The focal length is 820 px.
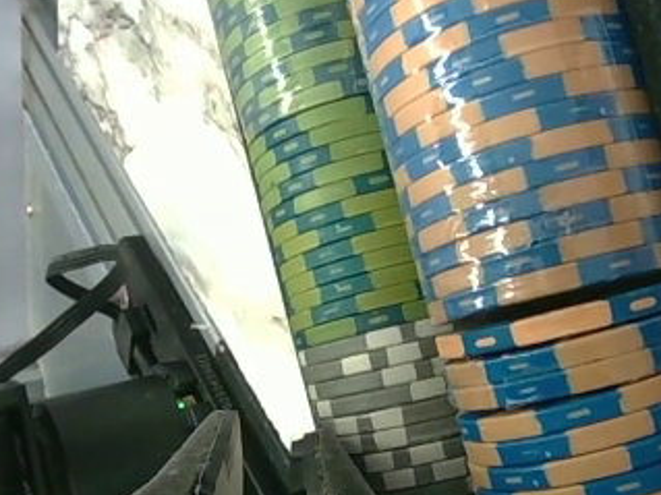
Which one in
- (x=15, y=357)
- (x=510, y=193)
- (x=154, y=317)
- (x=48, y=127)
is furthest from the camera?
(x=48, y=127)

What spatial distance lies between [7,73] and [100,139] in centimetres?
14.1

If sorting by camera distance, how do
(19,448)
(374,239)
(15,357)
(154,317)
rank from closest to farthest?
(374,239)
(19,448)
(15,357)
(154,317)

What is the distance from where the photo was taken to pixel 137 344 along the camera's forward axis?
1.177 ft

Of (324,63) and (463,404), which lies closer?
(463,404)

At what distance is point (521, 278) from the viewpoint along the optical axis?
10.3cm

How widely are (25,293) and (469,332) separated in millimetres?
569

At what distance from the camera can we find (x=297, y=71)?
0.477 ft

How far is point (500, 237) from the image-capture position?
0.105m

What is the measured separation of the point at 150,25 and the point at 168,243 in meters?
0.087

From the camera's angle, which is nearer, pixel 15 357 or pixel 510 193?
pixel 510 193

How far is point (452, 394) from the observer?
0.117 meters

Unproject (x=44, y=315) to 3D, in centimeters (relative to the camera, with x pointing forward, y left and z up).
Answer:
(59.3, 21.2, -5.1)

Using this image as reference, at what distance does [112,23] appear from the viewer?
36.1cm

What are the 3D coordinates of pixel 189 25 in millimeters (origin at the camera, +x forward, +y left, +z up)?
(291, 49, 76)

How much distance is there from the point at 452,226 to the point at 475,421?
0.088 feet

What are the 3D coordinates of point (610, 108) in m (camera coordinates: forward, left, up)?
(0.105, -0.035, 0.017)

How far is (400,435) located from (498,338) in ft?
0.124

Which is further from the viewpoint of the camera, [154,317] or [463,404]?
[154,317]

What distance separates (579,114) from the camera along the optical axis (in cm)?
10.4

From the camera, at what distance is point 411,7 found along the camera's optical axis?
112 mm

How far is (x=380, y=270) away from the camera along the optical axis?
140mm
